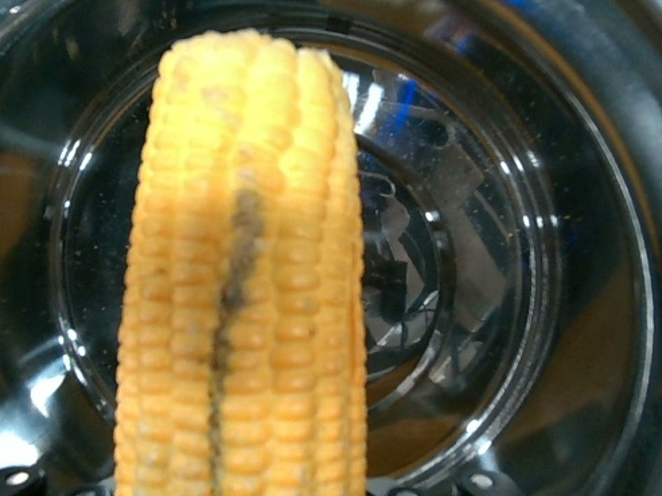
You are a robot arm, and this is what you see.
Input: In this picture, how far from the camera is the corn at x=241, y=312? In centimetres, please.
Output: 8.7 cm
Input: What's the distance between the point at x=409, y=36 and the corn at x=241, y=312? In centimetres, please.
Output: 14.7 cm
Input: Guess how far the point at x=77, y=191 is from the lens. In centimetres, please.
Output: 19.6 cm
Input: Could you estimate how far the point at x=334, y=468 is from the camera? In centimetres, please.
Output: 9.2 cm
Input: Checking: how far is the point at x=596, y=128 from my camera right now? In centimetres, please.
Output: 17.0 cm
Input: Say the depth of the point at x=463, y=218. In centimetres, please.
Output: 21.0 cm
Input: Is the point at x=392, y=92 less than 49 cm out from the lens?
Output: Yes
Input: What distance is the point at x=409, y=36 from the camera at? In centimetres, please.
Output: 19.5 cm
